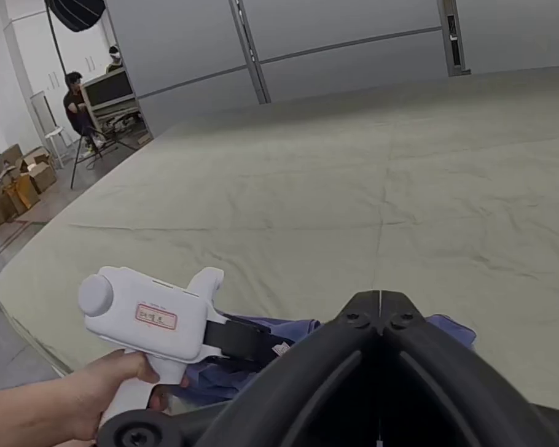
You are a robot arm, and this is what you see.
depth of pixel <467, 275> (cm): 40.5
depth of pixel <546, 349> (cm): 28.5
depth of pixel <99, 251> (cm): 80.0
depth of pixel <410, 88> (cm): 102.4
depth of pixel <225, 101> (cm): 190.8
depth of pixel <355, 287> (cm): 47.2
